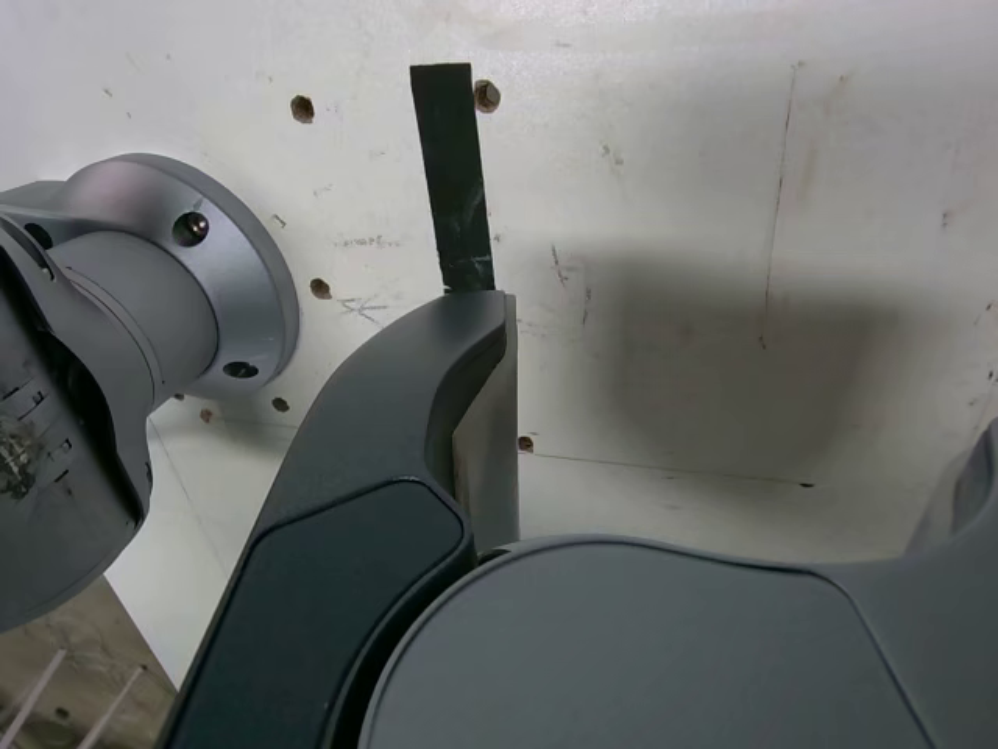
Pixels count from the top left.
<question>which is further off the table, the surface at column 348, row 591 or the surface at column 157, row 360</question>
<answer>the surface at column 348, row 591</answer>
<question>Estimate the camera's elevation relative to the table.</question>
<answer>19.6cm</answer>
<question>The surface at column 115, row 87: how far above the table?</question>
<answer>0.0cm</answer>
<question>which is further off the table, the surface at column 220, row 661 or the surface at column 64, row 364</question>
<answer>the surface at column 220, row 661</answer>
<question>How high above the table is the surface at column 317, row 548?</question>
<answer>15.6cm</answer>
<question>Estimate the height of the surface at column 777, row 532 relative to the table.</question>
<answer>0.0cm</answer>
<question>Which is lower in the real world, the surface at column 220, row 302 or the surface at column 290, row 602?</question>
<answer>the surface at column 220, row 302</answer>
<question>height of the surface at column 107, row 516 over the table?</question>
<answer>9.5cm</answer>
